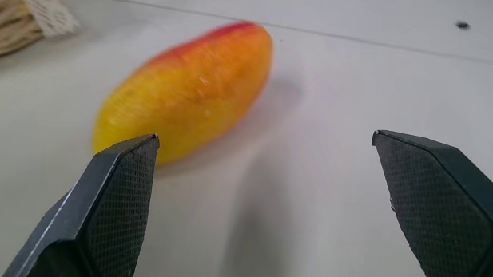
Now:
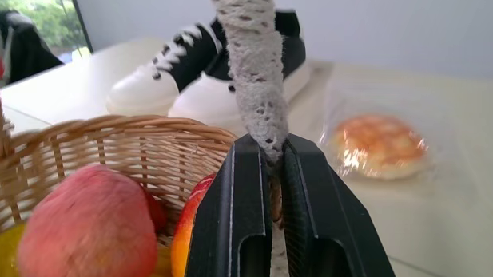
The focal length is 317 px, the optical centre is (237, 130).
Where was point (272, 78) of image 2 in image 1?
out of view
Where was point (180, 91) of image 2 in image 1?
out of view
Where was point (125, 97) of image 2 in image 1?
out of view
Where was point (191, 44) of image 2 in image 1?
out of view
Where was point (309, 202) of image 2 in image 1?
on the gripper
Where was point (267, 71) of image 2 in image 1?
out of view
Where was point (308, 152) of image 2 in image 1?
on the gripper
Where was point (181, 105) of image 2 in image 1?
out of view
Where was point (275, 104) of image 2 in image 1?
out of view
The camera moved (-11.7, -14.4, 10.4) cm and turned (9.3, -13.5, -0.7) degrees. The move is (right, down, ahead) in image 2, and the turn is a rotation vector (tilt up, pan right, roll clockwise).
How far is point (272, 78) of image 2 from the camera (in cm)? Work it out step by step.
In image 1: out of view, so can't triangulate
Estimated depth ≈ 8.1 cm
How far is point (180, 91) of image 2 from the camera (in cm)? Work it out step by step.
In image 1: out of view, so can't triangulate
Estimated depth ≈ 42.0 cm
